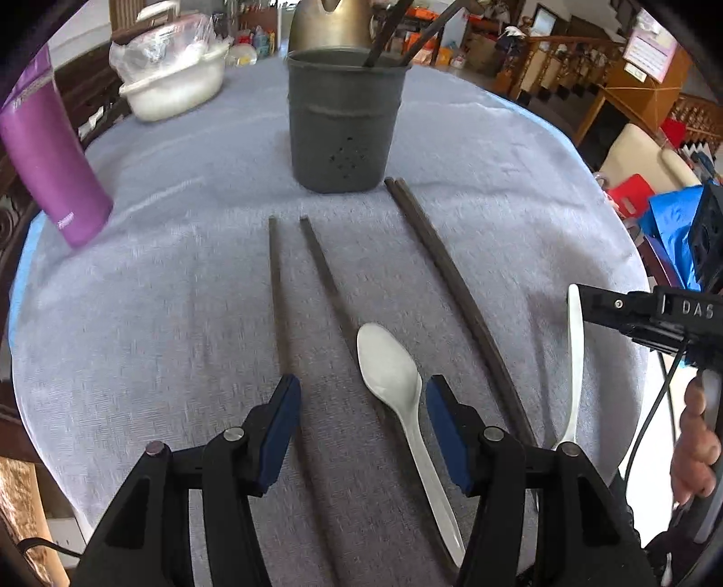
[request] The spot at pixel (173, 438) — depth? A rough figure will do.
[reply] 11 cm
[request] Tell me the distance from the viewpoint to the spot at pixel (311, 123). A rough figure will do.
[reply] 14 cm
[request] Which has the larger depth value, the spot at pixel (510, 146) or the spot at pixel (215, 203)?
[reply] the spot at pixel (510, 146)
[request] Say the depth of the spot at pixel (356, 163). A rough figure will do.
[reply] 17 cm
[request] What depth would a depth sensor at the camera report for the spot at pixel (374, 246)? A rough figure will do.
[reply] 18 cm
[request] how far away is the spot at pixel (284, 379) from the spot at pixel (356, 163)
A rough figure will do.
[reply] 15 cm
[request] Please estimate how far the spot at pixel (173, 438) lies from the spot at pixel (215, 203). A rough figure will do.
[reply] 17 cm
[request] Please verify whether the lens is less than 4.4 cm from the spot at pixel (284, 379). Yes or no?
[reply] no
